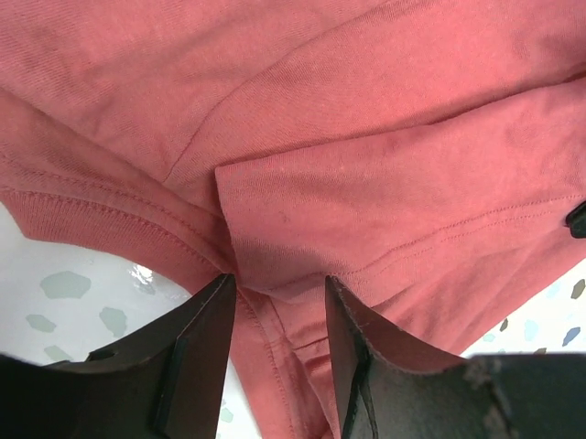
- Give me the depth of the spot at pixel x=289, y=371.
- The camera is 0.188 m from the spot at pixel x=289, y=371.
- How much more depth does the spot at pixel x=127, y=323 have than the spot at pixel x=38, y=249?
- 0.021 m farther.
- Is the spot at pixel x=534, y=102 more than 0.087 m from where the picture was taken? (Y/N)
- Y
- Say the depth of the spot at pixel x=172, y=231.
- Its depth is about 0.146 m.
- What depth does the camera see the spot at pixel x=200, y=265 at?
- 0.154 m, roughly.
